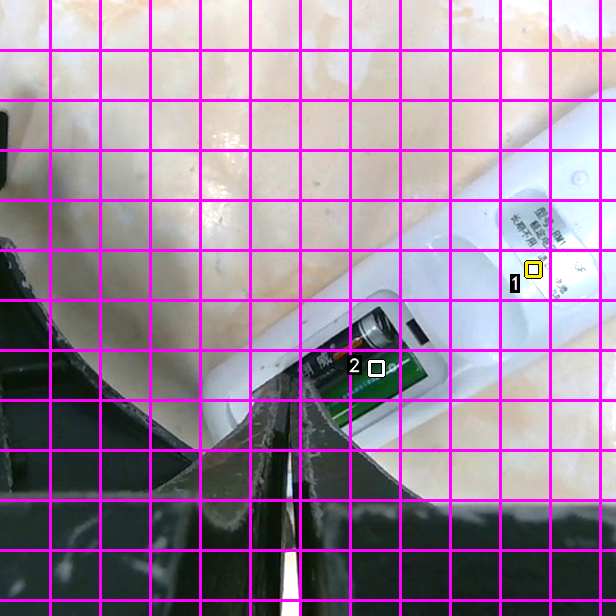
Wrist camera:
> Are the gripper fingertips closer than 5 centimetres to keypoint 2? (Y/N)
Y
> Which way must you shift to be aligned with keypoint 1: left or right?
right
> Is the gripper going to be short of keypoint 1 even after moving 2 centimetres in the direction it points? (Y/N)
N
